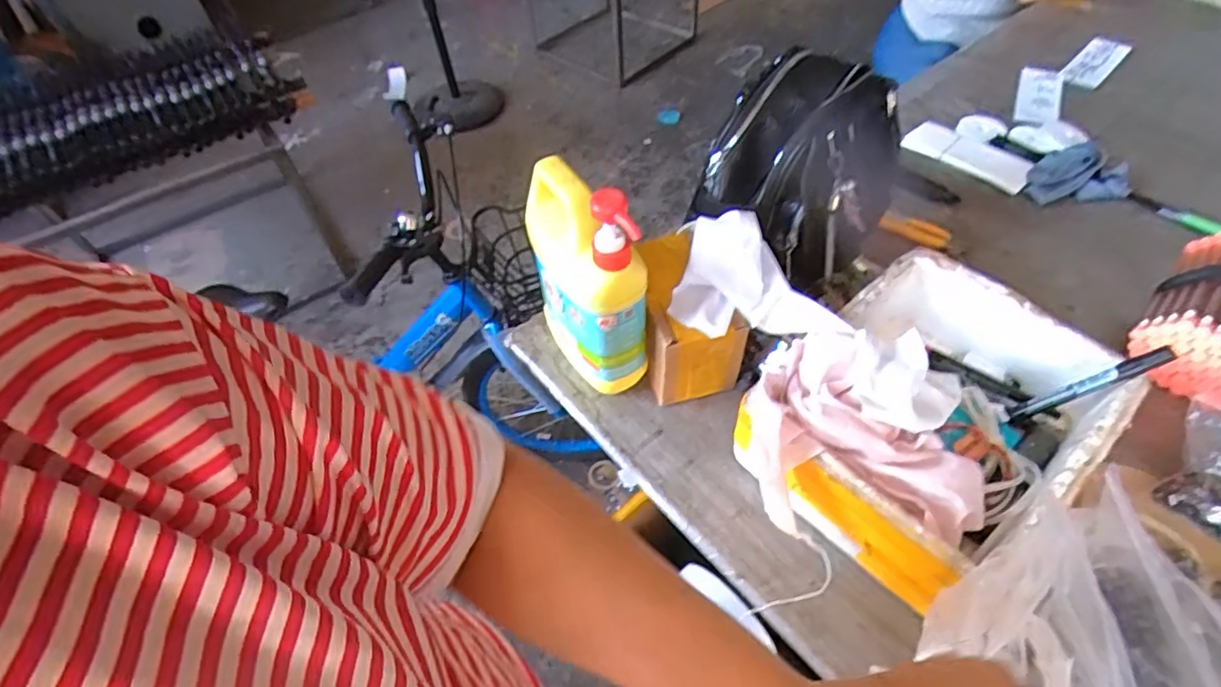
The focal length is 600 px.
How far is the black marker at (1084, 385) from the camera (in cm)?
53.1
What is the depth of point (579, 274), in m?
0.533
